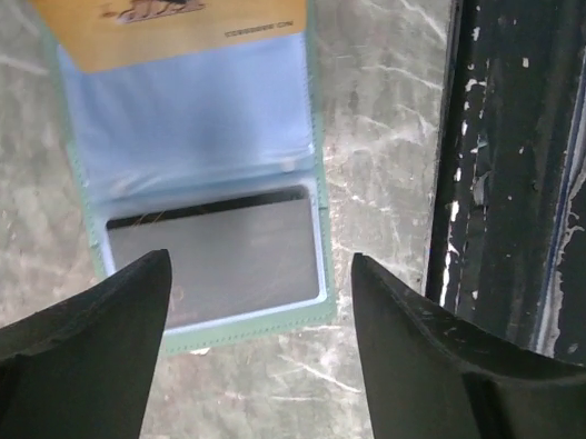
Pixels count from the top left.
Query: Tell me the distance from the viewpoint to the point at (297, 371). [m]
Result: 0.248 m
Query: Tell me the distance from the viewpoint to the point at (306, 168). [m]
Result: 0.211 m
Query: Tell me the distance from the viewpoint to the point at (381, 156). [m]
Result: 0.222 m
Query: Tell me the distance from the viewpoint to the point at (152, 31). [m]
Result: 0.163 m
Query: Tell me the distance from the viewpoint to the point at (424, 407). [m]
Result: 0.074 m
